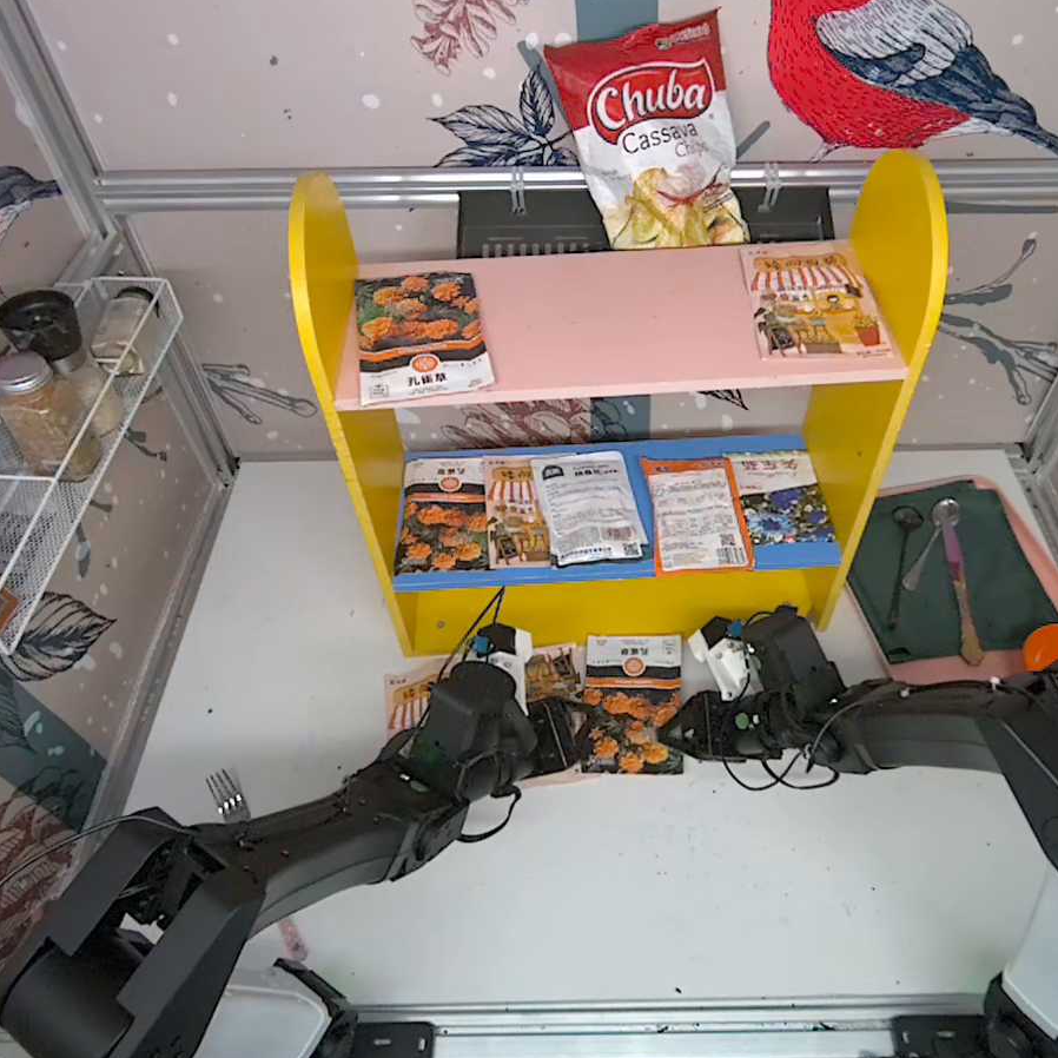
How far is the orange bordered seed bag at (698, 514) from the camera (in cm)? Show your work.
Opposite edges: (651, 521), (745, 507)
True size ~ 10.8 cm
Size in pixels = sqrt((745 - 651)**2 + (521 - 507)**2) = 95 px
Focal length ~ 860 px
Distance = focal length * true size / size in pixels = 860 * 10.8 / 95 = 97.8 cm
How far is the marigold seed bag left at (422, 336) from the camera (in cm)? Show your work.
Opposite edges: (359, 341), (485, 331)
True size ~ 11.3 cm
Size in pixels = sqrt((485 - 359)**2 + (341 - 331)**2) = 126 px
Distance = focal length * true size / size in pixels = 860 * 11.3 / 126 = 77.1 cm
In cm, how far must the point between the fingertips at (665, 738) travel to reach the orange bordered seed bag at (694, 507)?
26.0
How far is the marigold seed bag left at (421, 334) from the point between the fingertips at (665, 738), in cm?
49.9
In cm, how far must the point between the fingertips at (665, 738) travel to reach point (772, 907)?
19.8
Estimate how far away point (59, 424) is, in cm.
74.0
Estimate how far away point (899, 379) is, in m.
0.740
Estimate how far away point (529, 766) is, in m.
0.776
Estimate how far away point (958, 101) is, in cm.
92.5
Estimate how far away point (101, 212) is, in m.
0.951
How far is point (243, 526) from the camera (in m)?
1.185
